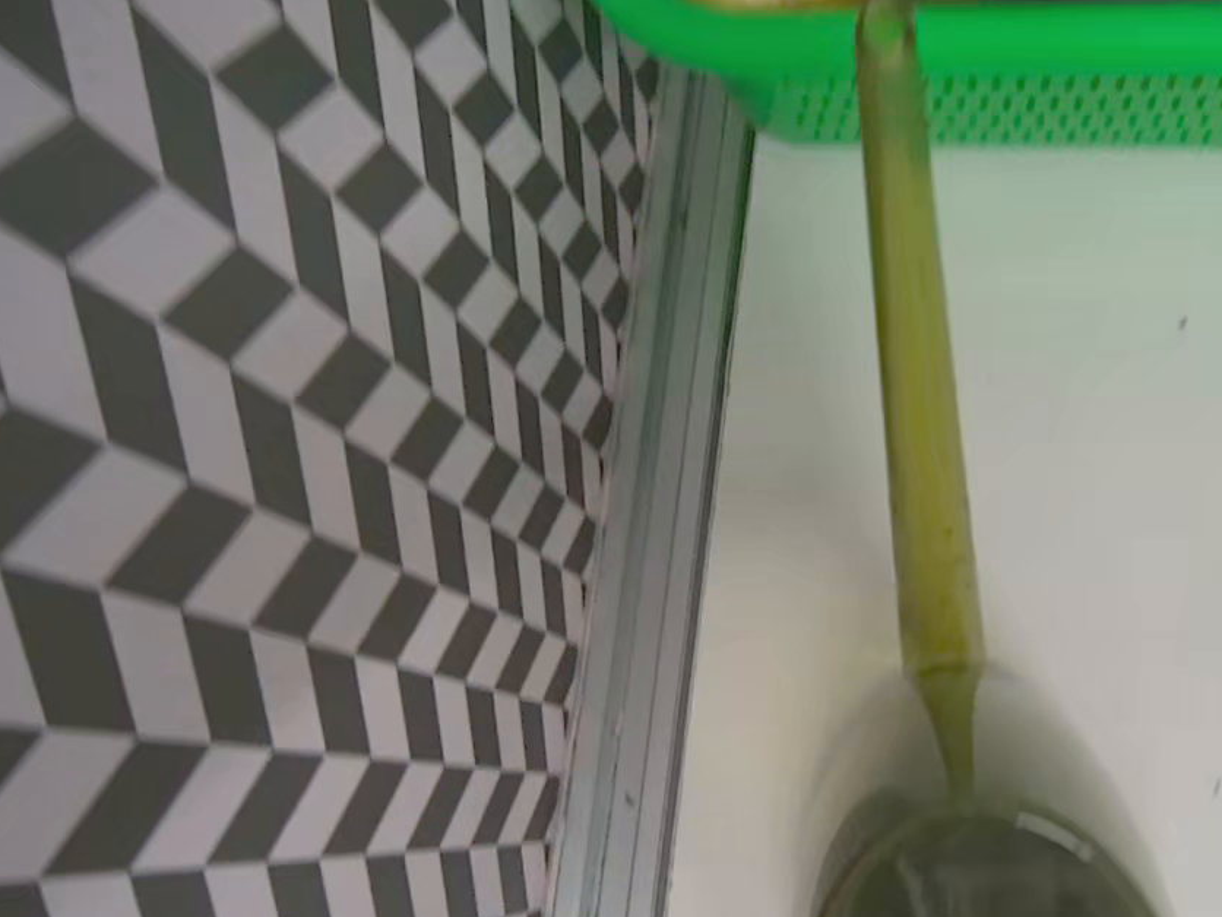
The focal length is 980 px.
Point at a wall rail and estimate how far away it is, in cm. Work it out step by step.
Location: (626, 711)
Opposite edges: (574, 734), (683, 749)
Apparent span = √((683 - 574)² + (749 - 734)²) = 110 px
Physical span ≈ 4.3 cm
Depth = focal length × physical span / apparent span = 980 × 4.3 / 110 = 38.3 cm
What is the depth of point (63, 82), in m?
0.173
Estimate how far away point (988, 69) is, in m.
0.276
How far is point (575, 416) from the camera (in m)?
0.369
